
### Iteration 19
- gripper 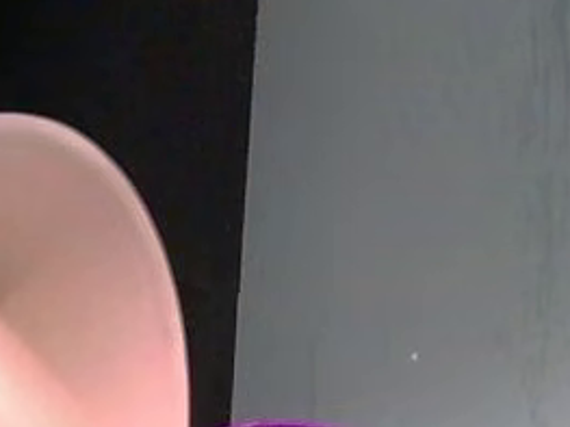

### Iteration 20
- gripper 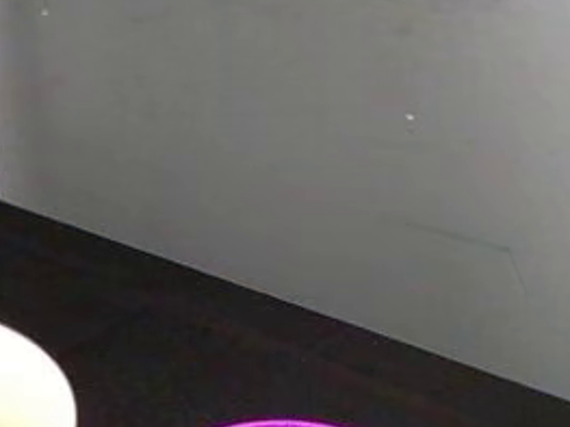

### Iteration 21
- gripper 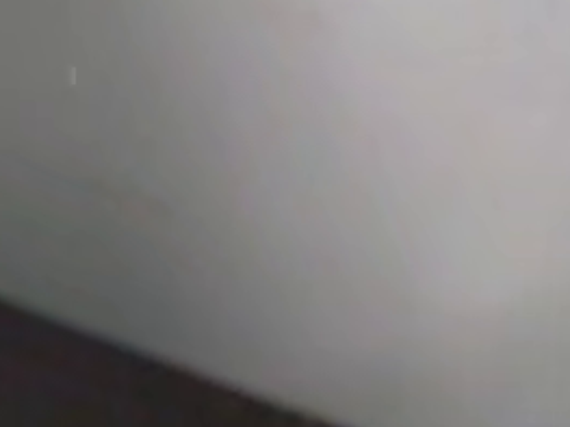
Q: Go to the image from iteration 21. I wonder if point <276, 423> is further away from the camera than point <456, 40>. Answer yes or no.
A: no
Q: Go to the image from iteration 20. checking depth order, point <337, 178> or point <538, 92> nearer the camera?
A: point <538, 92>
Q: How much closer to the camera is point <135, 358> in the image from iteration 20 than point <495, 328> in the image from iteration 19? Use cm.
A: 31.9
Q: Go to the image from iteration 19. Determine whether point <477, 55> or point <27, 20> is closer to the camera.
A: point <27, 20>
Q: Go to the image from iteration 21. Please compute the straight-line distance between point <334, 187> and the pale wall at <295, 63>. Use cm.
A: 10.4
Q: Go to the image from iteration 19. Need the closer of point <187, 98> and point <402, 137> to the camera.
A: point <187, 98>
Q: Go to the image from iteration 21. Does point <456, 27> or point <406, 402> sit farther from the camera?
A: point <406, 402>
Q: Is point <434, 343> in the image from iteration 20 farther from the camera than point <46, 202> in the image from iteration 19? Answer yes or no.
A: yes
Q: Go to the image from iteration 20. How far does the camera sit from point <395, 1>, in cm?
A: 70.0
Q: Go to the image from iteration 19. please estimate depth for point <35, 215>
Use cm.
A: 19.7
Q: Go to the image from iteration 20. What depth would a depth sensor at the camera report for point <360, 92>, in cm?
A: 73.5
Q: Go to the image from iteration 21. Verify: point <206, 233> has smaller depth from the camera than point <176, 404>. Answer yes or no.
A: no
